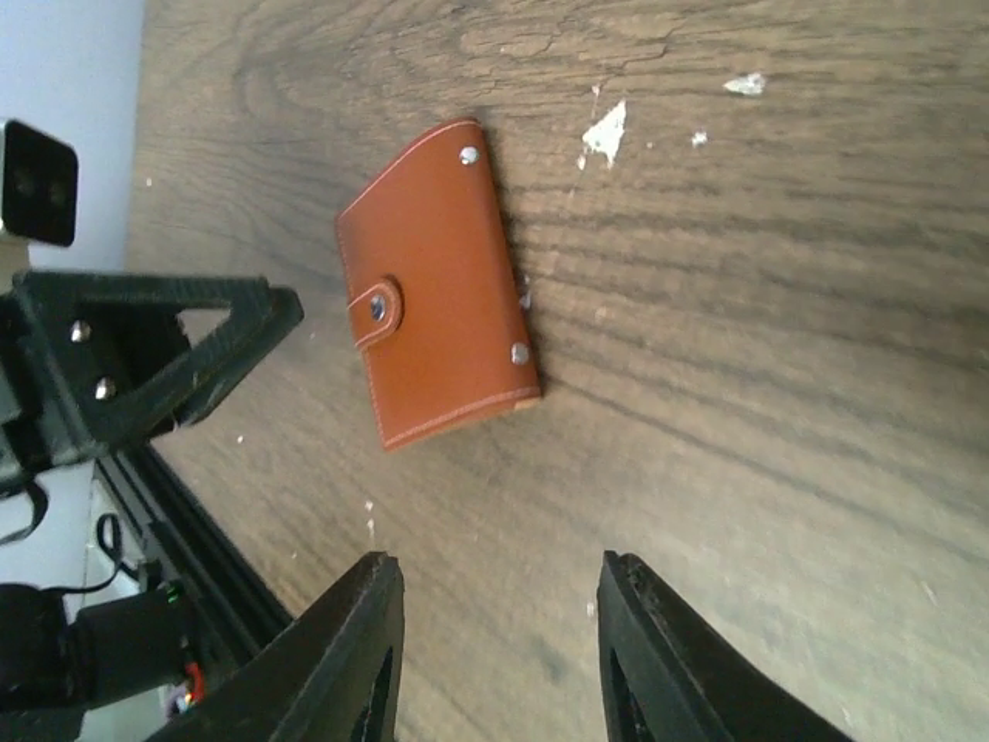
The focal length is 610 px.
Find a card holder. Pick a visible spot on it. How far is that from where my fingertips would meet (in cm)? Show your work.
Where the fingertips would meet: at (501, 588), depth ~ 9.5 cm
Card holder: at (438, 323), depth ~ 21.2 cm
Forward = object depth - fingertip depth = 21.2 - 9.5 = 11.7 cm
Right of the fingertips ~ -2.0 cm
Down from the fingertips ~ -5.1 cm
Distance = sqrt(forward**2 + right**2 + down**2) = sqrt(11.7**2 + (-2.0)**2 + (-5.1)**2) = 12.9 cm
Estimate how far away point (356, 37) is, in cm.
27.6
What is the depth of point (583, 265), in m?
0.189
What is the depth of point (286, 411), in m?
0.328
